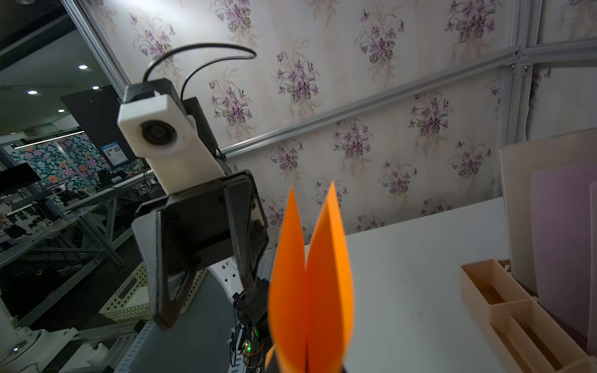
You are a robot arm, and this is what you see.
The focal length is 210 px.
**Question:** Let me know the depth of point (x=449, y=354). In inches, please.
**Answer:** Around 15.2in.

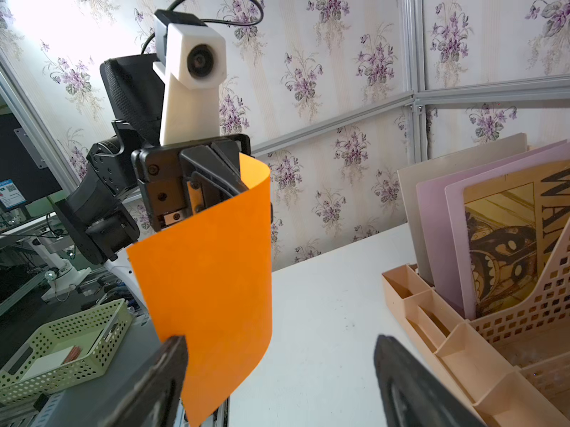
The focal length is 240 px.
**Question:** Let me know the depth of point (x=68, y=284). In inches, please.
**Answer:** Around 43.4in.

